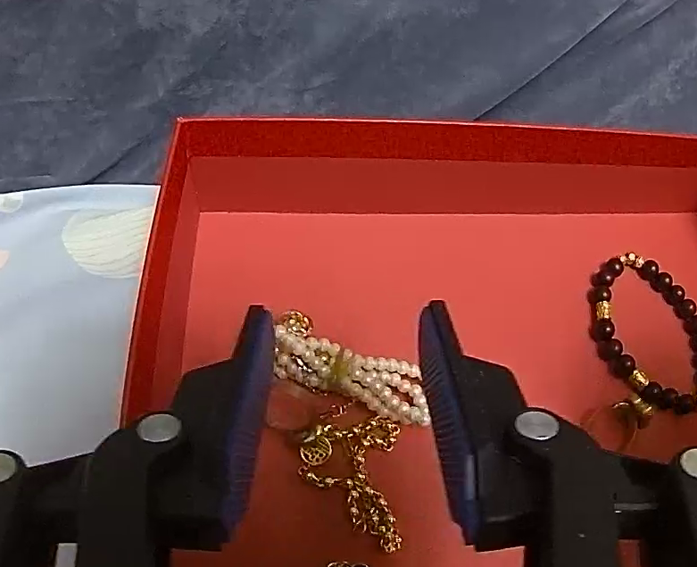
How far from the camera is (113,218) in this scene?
203 millimetres

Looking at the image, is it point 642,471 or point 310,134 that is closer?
point 642,471

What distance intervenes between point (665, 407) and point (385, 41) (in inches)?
19.23

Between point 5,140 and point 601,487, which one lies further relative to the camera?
point 5,140

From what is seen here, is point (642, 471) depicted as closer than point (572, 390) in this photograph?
Yes

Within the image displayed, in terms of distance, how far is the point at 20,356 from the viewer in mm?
170

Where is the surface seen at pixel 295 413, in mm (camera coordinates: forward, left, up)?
(176, 17, -43)

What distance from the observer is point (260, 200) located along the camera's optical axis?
20.6 centimetres

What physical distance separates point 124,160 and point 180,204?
541 mm

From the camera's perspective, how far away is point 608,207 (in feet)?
0.73

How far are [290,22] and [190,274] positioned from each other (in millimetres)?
437

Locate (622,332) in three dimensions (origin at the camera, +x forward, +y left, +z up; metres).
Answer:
(0.198, -0.106, -0.023)

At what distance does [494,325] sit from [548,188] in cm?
6.1

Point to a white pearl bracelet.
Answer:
[345, 377]

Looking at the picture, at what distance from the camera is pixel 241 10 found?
0.52 m

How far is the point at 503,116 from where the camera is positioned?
0.62 m

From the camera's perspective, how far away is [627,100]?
60.7 centimetres

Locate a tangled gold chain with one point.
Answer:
(359, 479)

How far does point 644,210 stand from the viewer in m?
0.23
